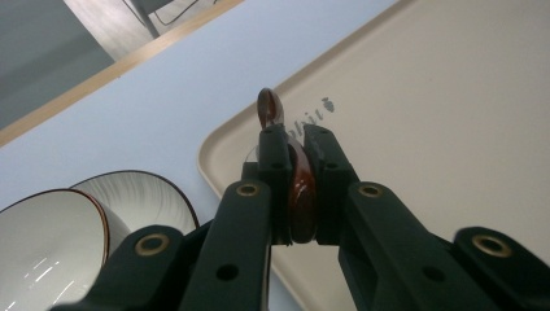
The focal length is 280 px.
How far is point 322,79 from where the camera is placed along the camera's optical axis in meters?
0.275

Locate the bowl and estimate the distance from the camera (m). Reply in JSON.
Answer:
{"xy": [46, 240], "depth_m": 0.170}

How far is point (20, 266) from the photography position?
16.9 centimetres

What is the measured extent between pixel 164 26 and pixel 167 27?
0.169ft

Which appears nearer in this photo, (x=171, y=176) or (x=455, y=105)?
(x=455, y=105)

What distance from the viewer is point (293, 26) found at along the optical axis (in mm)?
355

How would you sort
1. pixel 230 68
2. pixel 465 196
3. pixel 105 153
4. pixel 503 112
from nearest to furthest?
pixel 465 196 → pixel 503 112 → pixel 105 153 → pixel 230 68

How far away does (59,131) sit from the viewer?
33.6cm

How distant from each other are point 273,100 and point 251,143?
0.290 ft

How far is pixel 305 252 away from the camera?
17.9cm

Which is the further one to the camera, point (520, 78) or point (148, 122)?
point (148, 122)

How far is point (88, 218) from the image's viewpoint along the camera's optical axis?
0.158 metres

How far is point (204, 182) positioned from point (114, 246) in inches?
4.19

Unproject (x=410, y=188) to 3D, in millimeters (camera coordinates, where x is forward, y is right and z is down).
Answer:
(188, 91, 22)

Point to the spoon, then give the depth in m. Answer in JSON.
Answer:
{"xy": [301, 195], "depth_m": 0.087}

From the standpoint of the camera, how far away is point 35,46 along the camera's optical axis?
1340mm

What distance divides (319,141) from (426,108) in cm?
16.5

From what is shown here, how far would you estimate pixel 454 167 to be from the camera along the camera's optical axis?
0.189 meters

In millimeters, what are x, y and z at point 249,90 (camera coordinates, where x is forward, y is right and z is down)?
(297, -27, -69)
